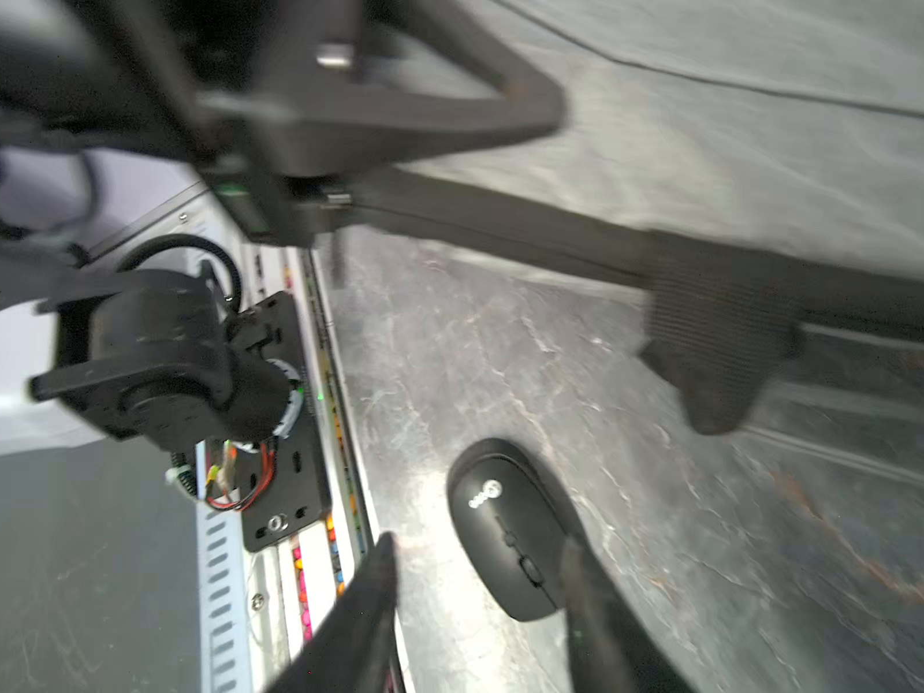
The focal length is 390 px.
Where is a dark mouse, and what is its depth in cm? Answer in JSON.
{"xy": [509, 528], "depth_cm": 22.5}
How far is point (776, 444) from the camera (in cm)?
22.0
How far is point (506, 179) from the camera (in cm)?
11.3
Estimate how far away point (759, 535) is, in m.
0.209
